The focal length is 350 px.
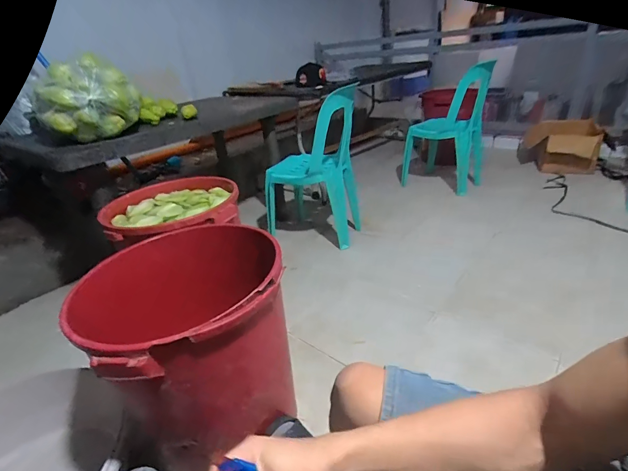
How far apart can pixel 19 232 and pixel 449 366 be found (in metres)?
2.030

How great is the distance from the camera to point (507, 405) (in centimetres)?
36.8

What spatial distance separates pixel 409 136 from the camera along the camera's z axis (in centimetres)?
236.0

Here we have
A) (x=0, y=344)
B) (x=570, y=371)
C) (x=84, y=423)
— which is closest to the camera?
(x=570, y=371)

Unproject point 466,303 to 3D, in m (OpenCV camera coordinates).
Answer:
(0.557, 0.249, 1.270)

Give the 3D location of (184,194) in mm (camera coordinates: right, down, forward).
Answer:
(-480, -154, 1291)

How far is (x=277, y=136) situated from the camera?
229.0 centimetres

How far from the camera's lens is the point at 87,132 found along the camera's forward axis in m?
1.209

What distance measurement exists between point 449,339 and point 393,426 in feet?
3.214

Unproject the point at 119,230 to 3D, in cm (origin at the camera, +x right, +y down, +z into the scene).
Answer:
(-54.8, -1.4, 97.6)

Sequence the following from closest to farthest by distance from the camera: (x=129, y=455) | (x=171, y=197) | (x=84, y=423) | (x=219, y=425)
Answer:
(x=219, y=425), (x=129, y=455), (x=84, y=423), (x=171, y=197)

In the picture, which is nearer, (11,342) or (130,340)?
(130,340)

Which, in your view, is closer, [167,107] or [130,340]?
[130,340]

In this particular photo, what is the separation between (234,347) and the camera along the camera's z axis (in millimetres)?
644

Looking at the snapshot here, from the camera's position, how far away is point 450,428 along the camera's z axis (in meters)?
0.363

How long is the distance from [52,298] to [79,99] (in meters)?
1.072

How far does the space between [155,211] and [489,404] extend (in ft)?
3.772

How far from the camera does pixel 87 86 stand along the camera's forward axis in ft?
3.752

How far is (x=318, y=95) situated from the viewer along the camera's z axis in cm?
217.4

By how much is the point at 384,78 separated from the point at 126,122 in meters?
1.883

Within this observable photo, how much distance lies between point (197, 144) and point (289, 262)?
48.13 inches

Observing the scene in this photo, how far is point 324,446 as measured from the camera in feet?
1.186

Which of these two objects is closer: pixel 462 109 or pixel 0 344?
pixel 0 344
